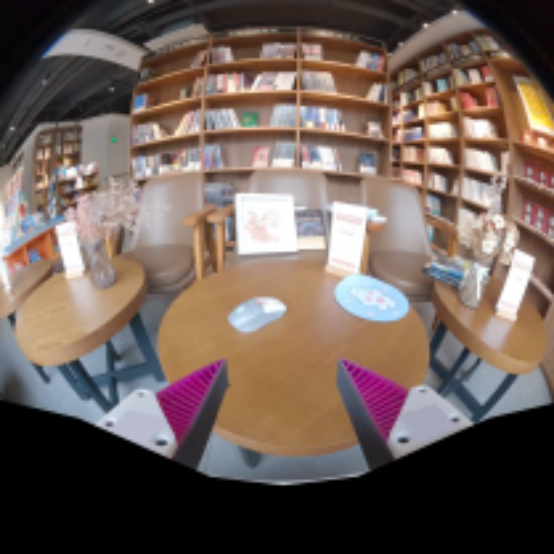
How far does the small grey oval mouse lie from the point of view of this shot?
447 mm

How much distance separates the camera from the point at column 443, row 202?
2471 mm

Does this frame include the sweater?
no

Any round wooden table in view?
yes

